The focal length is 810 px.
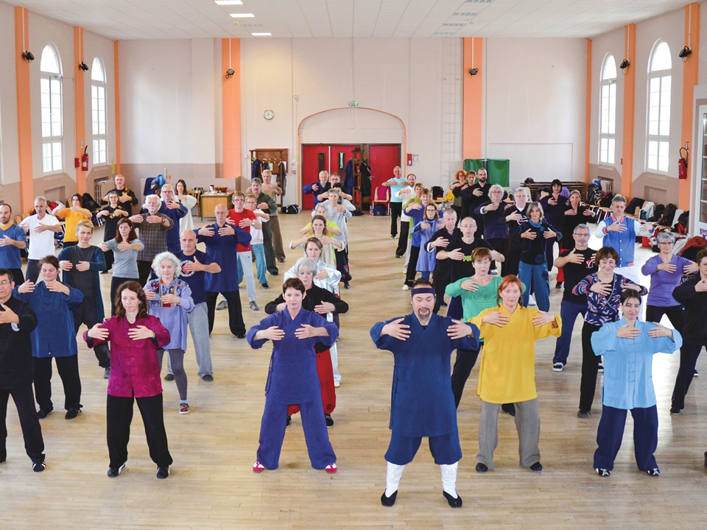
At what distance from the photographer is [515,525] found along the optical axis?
5.35 m

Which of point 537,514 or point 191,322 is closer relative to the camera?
point 537,514

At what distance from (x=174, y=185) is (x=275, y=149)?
10.4ft

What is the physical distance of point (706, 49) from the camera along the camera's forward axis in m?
15.7

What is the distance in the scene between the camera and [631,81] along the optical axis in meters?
19.5

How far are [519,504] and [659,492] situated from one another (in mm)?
1060

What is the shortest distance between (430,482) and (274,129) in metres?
18.0

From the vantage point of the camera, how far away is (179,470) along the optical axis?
244 inches

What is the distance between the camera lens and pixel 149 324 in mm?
5763

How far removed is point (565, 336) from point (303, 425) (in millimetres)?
3714

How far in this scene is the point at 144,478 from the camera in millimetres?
6012

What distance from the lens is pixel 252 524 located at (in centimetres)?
534

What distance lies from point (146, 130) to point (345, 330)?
1450cm

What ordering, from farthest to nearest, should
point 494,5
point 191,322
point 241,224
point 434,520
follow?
point 494,5
point 241,224
point 191,322
point 434,520

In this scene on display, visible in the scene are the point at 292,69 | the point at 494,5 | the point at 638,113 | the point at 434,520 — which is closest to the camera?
the point at 434,520

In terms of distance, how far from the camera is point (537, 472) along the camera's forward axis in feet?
20.3

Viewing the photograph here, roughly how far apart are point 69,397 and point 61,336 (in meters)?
0.65

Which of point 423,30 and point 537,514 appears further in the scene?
point 423,30

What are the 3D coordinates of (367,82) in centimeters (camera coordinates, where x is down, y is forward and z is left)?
(-513, 2266, -40)

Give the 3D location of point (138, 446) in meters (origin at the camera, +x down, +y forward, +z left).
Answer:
(1.50, 6.63, 1.78)

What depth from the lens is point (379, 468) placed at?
6.24 meters

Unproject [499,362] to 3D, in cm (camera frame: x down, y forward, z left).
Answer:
(70, 580, -105)
